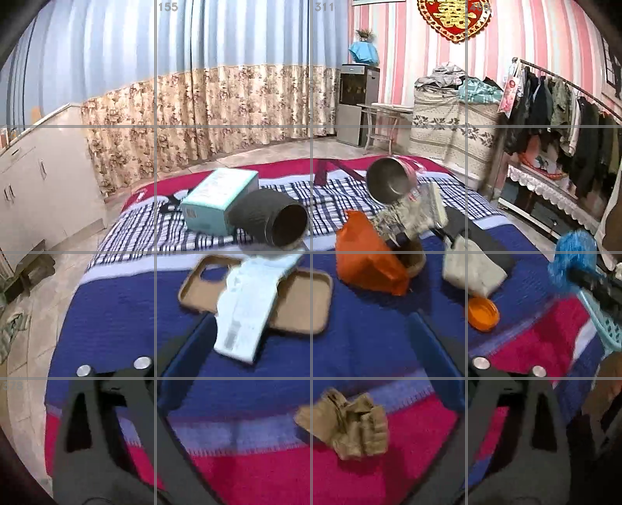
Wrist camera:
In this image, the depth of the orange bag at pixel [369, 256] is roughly 21.4 centimetres.
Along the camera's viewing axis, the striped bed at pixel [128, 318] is 18.8 centimetres out.
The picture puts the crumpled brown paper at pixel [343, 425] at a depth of 12.3 centimetres.
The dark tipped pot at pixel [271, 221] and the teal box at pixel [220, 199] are 9.0 centimetres apart.
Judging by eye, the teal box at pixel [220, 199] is 28.5 centimetres from the camera.
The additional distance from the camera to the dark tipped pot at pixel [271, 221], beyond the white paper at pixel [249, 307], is 4.6 centimetres.
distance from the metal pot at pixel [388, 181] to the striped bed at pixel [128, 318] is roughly 39.7 centimetres
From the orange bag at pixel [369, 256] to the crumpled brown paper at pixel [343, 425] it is 14.4 centimetres.
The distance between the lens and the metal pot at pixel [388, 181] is 35.6 centimetres.
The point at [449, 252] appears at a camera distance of 24.2 centimetres.
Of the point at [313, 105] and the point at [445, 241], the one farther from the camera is the point at [313, 105].
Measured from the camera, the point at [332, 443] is 11.6 centimetres away.
